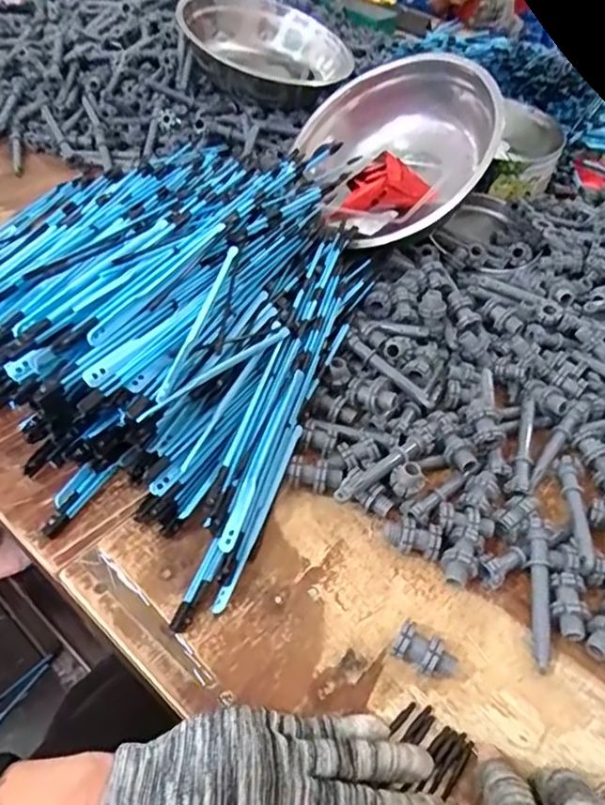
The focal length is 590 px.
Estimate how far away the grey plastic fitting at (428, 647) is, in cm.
34.7
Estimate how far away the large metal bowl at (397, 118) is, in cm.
59.1
